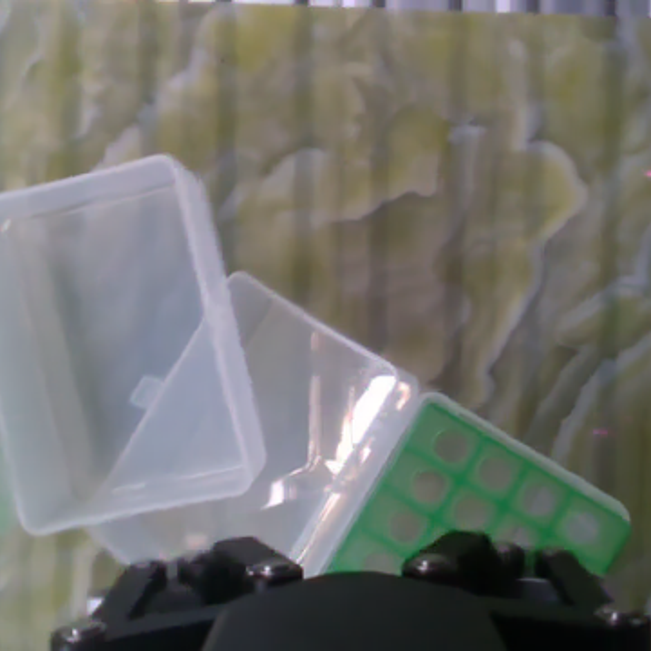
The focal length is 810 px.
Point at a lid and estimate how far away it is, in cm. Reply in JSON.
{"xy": [85, 250], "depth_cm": 42.4}
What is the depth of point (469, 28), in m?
0.423
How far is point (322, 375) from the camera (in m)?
0.423
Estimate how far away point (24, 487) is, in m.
0.307
